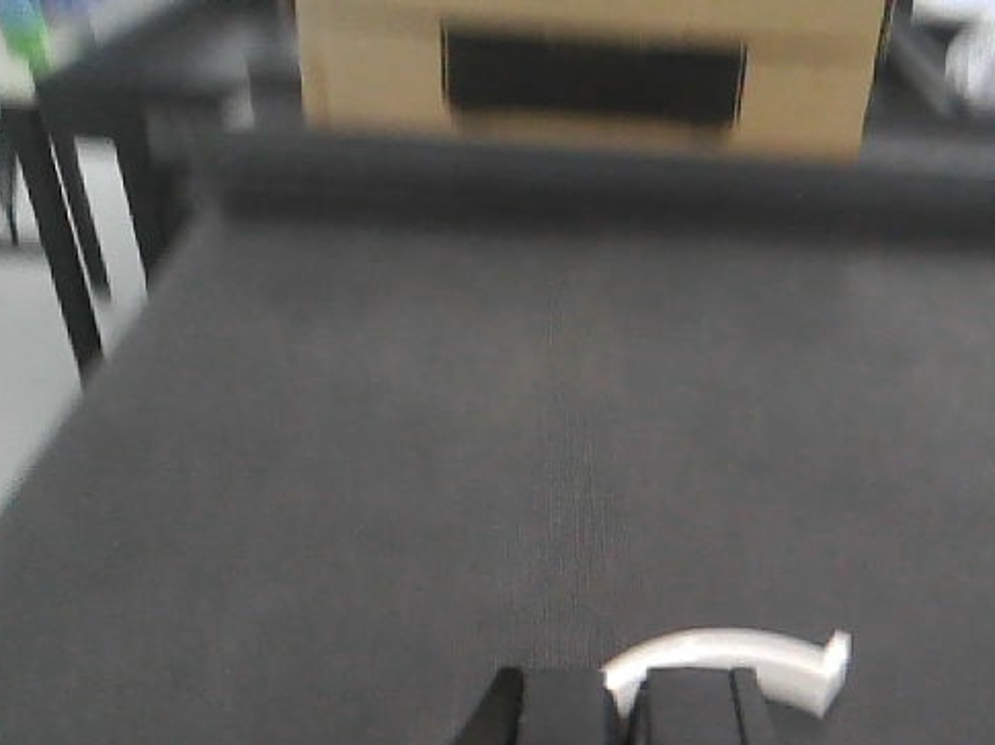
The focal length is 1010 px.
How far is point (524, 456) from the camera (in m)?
0.598
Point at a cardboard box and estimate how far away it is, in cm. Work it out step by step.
Pixel: (741, 76)
Edge pixels: (304, 79), (872, 79)
Size in pixels = 872 − 304 = 568 px
Physical size ≈ 45.4 cm
Distance from the camera = focal length × physical size ÷ size in pixels = 1010 × 45.4 ÷ 568 = 80.7 cm
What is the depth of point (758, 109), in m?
0.830
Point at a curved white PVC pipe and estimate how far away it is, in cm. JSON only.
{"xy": [801, 676], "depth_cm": 46.6}
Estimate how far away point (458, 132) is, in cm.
80.6
